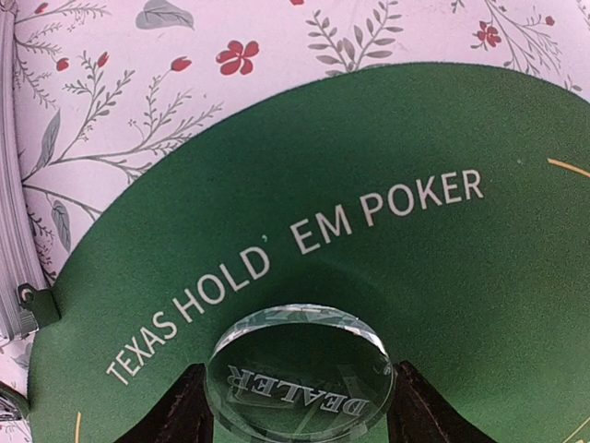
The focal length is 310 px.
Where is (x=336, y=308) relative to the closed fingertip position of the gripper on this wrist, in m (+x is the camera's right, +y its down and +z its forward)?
(0.012, -0.023, 0.007)

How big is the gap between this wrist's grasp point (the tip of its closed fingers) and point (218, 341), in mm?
30

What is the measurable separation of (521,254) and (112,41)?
193mm

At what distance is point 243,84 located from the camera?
0.347 feet

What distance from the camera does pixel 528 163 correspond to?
10.0cm

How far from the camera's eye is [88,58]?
0.11m

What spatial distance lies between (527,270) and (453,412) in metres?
0.07

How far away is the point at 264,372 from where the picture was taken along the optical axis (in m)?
0.09

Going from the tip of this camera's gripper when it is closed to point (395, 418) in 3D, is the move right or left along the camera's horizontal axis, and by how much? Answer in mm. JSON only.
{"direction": "right", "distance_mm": 31}

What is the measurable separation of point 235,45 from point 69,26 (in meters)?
0.10

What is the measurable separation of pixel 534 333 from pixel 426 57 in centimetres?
11.9

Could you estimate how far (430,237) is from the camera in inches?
3.97

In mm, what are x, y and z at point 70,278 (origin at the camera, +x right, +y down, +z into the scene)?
(-93, 24, 105)

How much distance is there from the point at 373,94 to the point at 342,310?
7.5 cm

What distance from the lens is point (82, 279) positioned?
105 mm

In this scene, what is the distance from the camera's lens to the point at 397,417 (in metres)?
0.08

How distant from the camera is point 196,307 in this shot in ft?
0.34

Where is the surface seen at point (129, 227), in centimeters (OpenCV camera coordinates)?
(-6.1, 0.3, 10.5)

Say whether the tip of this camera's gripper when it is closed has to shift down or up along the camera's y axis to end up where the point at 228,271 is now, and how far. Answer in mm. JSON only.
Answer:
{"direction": "up", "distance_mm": 35}

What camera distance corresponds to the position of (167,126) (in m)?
0.11

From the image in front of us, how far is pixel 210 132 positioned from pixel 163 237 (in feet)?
0.13

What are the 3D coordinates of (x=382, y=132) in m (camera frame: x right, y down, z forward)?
(0.029, -0.030, 0.102)
